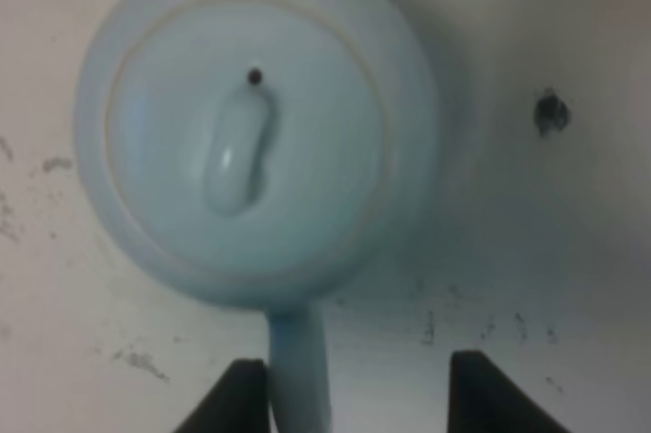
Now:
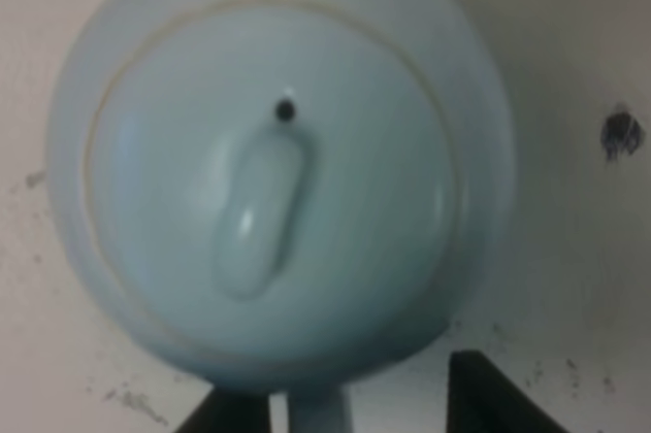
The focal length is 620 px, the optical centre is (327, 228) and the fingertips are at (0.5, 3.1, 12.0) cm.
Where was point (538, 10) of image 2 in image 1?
[476, 11]
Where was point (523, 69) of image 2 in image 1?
[465, 61]
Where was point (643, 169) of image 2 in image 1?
[572, 144]
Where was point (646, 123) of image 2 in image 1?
[572, 104]
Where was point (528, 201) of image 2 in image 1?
[474, 174]
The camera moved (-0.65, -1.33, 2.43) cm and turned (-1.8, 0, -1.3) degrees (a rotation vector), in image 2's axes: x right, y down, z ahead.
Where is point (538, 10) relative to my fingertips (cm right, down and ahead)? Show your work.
In image 1: (476, 11)
Lens distortion: small
With the camera's turn undone = (476, 11) rotated by (1.8, 0, 1.3) degrees = (483, -8)
Disparity in x = 483 - 538 = -55 px
Pixels from centre = 483 - 327 = 156 px
Depth = (focal length · move right - pixels from centre · move ahead) / disparity = (620 · (-0.65) - 156 · 2.43) / (-55) = (-403 - 379.08) / (-55) = -782.08 / (-55) = 14.2 cm
Right of the camera = (x - centre x) · depth / focal length = (538 - 327) · 14.2 / 620 = 4.8 cm
Down from the camera = (y - centre y) · depth / focal length = (10 - 228) · 14.2 / 620 = -5.0 cm
From the fingertips = (right, down, depth) - fingertips = (4.8, -5.0, 14.2) - (0.5, 3.1, 12.0) = (4.3, -8.1, 2.2) cm
Is that point where the fingertips would close? no
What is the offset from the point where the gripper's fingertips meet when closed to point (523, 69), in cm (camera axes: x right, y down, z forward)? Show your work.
In image 1: (465, 61)
Lens distortion: small
With the camera's turn undone = (465, 61) rotated by (1.8, 0, 1.3) degrees = (470, 43)
Disparity in x = 470 - 523 = -53 px
Pixels from centre = 470 - 327 = 143 px
Depth = (focal length · move right - pixels from centre · move ahead) / disparity = (620 · (-0.65) - 143 · 2.43) / (-53) = (-403 - 347.49) / (-53) = -750.49 / (-53) = 14.2 cm
Right of the camera = (x - centre x) · depth / focal length = (523 - 327) · 14.2 / 620 = 4.5 cm
Down from the camera = (y - centre y) · depth / focal length = (69 - 228) · 14.2 / 620 = -3.6 cm
From the fingertips = (right, down, depth) - fingertips = (4.5, -3.6, 14.2) - (0.5, 3.1, 12.0) = (4.0, -6.7, 2.2) cm
Is that point where the fingertips would close? no
